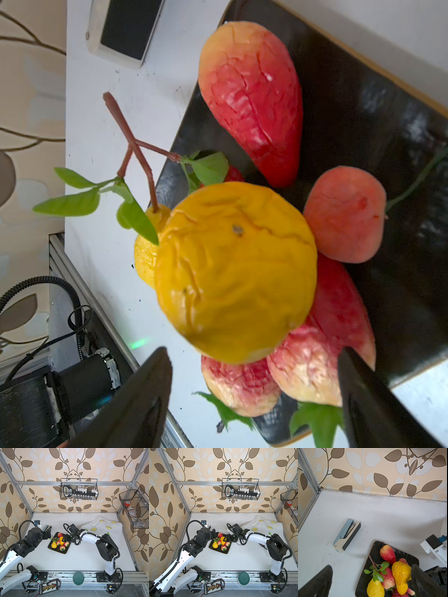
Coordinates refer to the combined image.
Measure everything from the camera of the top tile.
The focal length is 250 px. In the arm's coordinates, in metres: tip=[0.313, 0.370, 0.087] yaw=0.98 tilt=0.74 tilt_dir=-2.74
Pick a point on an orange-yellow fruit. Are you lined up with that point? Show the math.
Orange-yellow fruit: at (236, 272)
Going straight down, the gripper lands at: (250, 360)
Error right in the image ≈ 0.001 m
Error up in the image ≈ 0.034 m
Image right, in the arm's axes = (cos(yaw), sin(yaw)) = (cos(0.98), sin(0.98)) = (0.557, 0.830)
Image up, in the arm's axes = (-sin(yaw), cos(yaw)) = (-0.830, 0.557)
Move = error right × image right + error up × image up = 0.001 × (0.557, 0.830) + 0.034 × (-0.830, 0.557) = (-0.028, 0.020) m
Target = tip + move = (0.313, 0.370) + (-0.028, 0.020) = (0.285, 0.390) m
Distance to move = √((-0.028)² + 0.020²) = 0.034 m
Lined up (within 0.02 m)? 0.034 ≥ 0.02, so no
